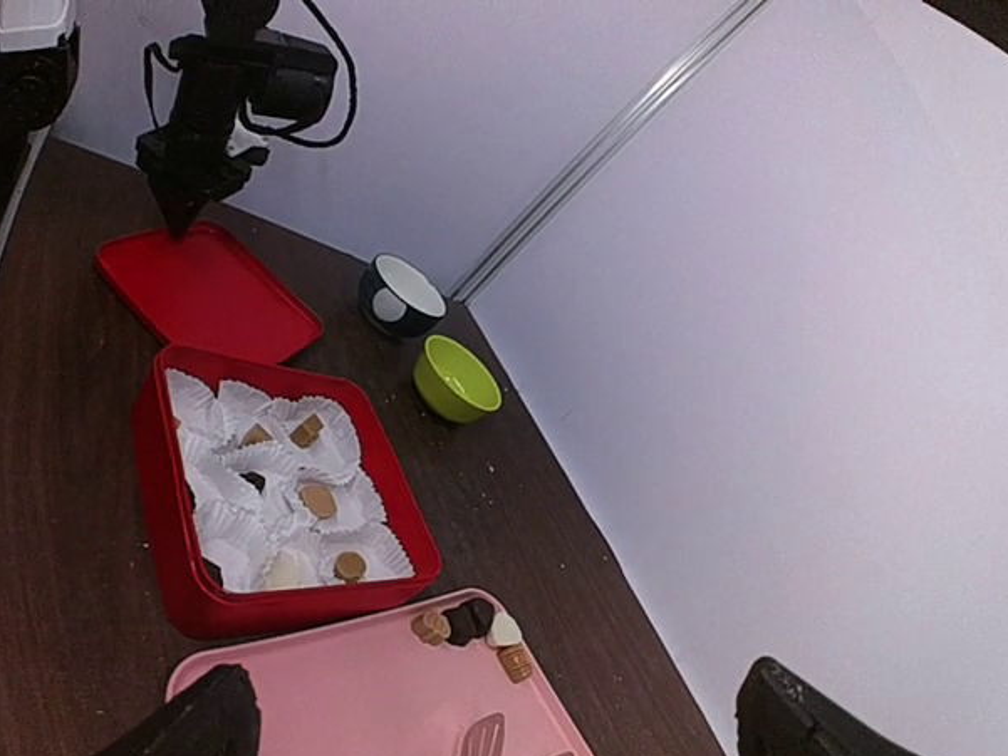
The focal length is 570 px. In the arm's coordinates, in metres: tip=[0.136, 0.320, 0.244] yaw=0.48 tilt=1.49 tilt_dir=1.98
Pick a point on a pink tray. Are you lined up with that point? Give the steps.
Pink tray: pixel (368, 708)
Spot straight below the gripper: below the picture
Gap right in the picture ~ 0.094 m
Gap up in the picture ~ 0.130 m
Picture right, in the arm's axes = (cos(yaw), sin(yaw)) = (cos(0.48), sin(0.48)) = (0.887, 0.462)
Picture up, in the arm's axes = (-sin(yaw), cos(yaw)) = (-0.462, 0.887)
Move = gap right * picture right + gap up * picture up = 0.094 * (0.887, 0.462) + 0.130 * (-0.462, 0.887) = (0.023, 0.159) m
Goal = tip + move = (0.136, 0.320) + (0.023, 0.159) = (0.159, 0.479) m
Distance to move = sqrt(0.023**2 + 0.159**2) = 0.161 m
Lined up (within 0.02 m)? 0.161 >= 0.02, so no
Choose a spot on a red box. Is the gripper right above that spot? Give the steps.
Red box: pixel (207, 612)
Spot straight below the gripper: below the picture
Gap right in the picture ~ -0.029 m
Gap up in the picture ~ 0.118 m
Picture right, in the arm's axes = (cos(yaw), sin(yaw)) = (cos(0.48), sin(0.48)) = (0.887, 0.462)
Picture up, in the arm's axes = (-sin(yaw), cos(yaw)) = (-0.462, 0.887)
Move = gap right * picture right + gap up * picture up = -0.029 * (0.887, 0.462) + 0.118 * (-0.462, 0.887) = (-0.080, 0.091) m
Goal = tip + move = (0.136, 0.320) + (-0.080, 0.091) = (0.056, 0.411) m
Distance to move = sqrt((-0.080)**2 + 0.091**2) = 0.121 m
Lined up (within 0.02 m)? 0.121 >= 0.02, so no
